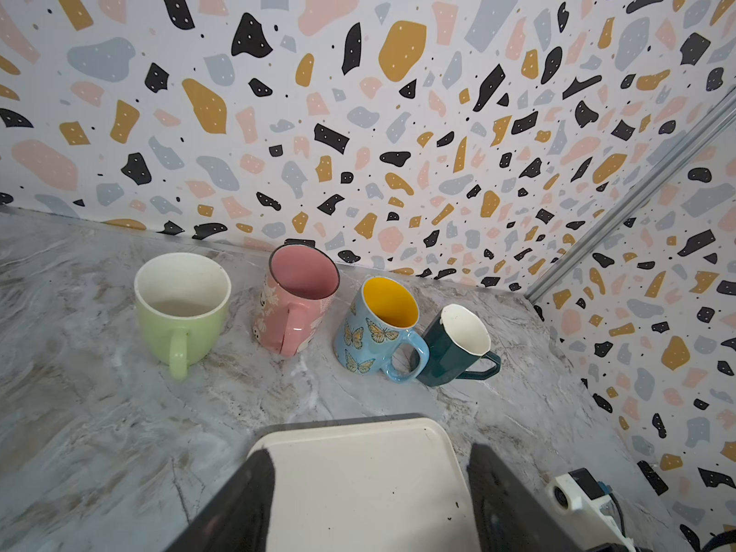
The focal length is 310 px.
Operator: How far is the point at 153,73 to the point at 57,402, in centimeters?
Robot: Looks like 33.6 cm.
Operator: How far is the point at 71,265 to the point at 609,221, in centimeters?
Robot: Looks like 99.6 cm.
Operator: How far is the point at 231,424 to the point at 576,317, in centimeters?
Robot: Looks like 81.6 cm.
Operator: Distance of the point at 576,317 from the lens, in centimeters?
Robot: Close to 77.8 cm.
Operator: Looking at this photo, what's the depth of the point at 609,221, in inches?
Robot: The camera is 28.6 in from the point at 609,221.
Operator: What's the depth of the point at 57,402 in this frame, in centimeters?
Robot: I'd say 29.0 cm.
